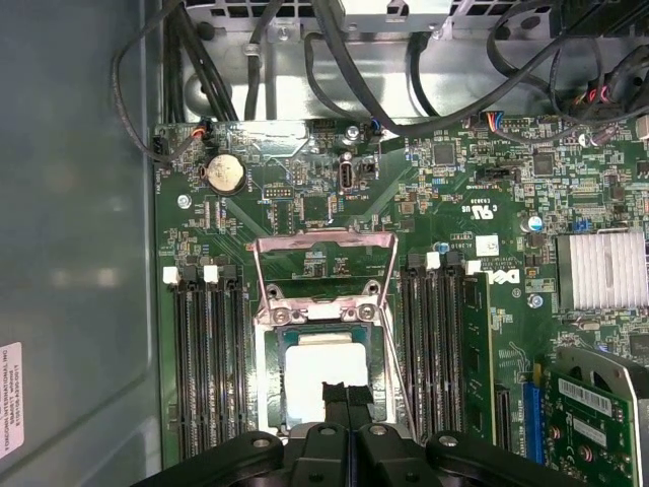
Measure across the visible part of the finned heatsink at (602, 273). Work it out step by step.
True span ≈ 4.2 cm
Edge pixels: (600, 233), (605, 308)
Span in the image = √((605 - 600)² + (308 - 233)²) = 75 px
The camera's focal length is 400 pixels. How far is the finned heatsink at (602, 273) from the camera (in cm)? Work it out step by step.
Depth = focal length · true span / span in the image = 400 · 4.2 / 75 = 22.4 cm
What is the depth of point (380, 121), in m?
0.201
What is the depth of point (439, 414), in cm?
22.4
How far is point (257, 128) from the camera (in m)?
0.226
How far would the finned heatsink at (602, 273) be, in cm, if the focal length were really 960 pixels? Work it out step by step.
Depth = focal length · true span / span in the image = 960 · 4.2 / 75 = 53.8 cm
